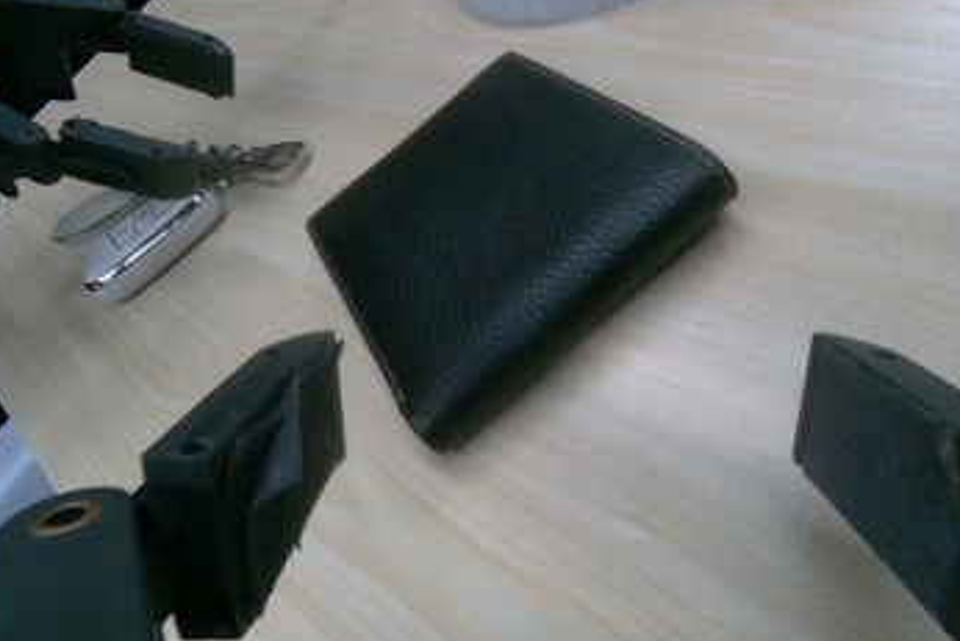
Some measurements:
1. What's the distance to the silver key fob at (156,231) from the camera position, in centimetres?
About 25.5 centimetres.
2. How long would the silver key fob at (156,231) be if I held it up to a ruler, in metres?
About 0.062 metres.
